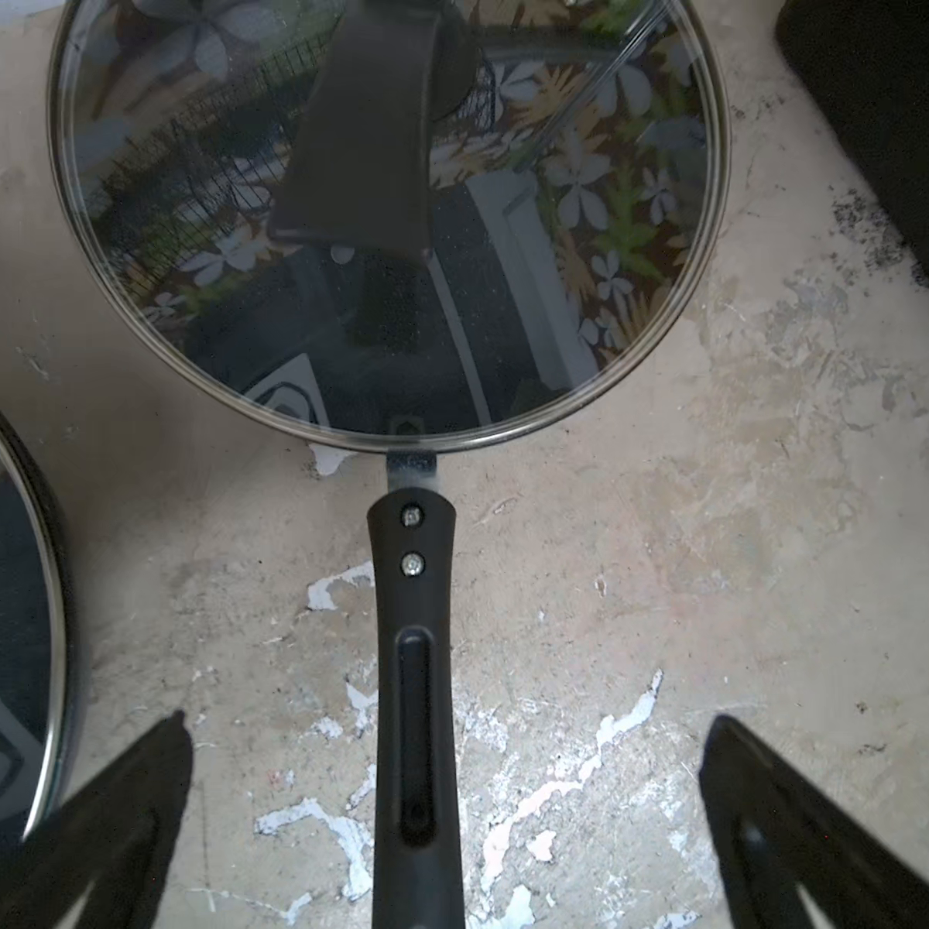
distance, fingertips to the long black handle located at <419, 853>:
96 millimetres
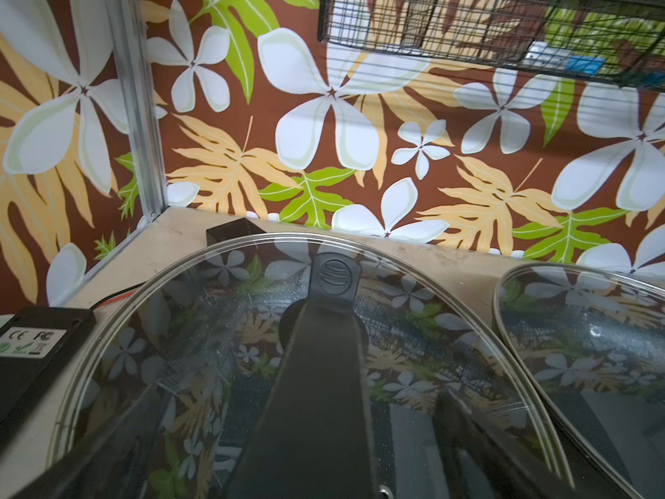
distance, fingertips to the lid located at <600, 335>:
435 millimetres
